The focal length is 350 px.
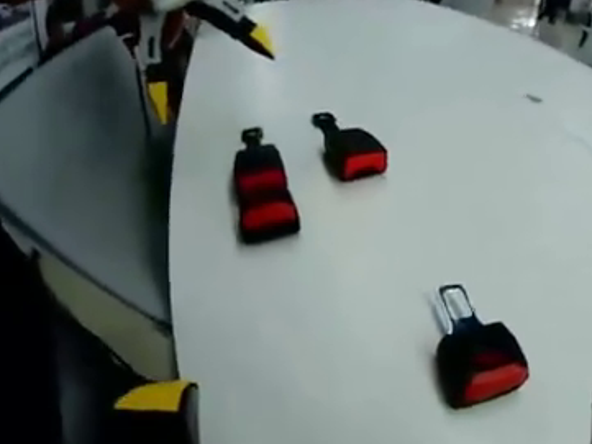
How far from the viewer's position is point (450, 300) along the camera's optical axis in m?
0.22

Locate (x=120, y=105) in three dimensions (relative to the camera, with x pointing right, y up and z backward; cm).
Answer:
(-24.2, 15.2, -40.2)

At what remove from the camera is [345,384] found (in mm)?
200

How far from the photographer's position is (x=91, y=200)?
0.26 m

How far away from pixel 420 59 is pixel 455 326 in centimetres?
64.9

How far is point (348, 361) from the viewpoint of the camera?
21.1 cm

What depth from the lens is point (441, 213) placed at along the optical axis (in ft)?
0.99

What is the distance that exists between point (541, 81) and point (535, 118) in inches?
10.70

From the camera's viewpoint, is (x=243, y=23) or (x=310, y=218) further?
(x=243, y=23)

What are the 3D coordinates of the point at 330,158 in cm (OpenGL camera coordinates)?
(3.6, 6.9, -37.2)

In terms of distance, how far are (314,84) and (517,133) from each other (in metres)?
0.34

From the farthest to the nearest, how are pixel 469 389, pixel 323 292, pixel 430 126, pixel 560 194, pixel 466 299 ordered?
pixel 430 126, pixel 560 194, pixel 323 292, pixel 466 299, pixel 469 389

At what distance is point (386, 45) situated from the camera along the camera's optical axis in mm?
759

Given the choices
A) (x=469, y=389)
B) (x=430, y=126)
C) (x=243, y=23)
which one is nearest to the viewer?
(x=469, y=389)

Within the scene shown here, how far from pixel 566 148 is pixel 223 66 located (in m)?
0.69

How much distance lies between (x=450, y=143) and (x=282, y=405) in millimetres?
353

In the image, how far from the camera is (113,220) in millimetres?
282

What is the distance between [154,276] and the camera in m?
0.30

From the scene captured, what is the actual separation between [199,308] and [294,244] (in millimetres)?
96

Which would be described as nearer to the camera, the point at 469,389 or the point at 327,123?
the point at 469,389

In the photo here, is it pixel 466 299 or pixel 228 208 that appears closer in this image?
pixel 466 299

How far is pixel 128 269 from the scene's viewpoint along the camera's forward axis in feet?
0.86

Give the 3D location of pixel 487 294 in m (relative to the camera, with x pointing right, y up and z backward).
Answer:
(0.145, -0.055, -0.231)
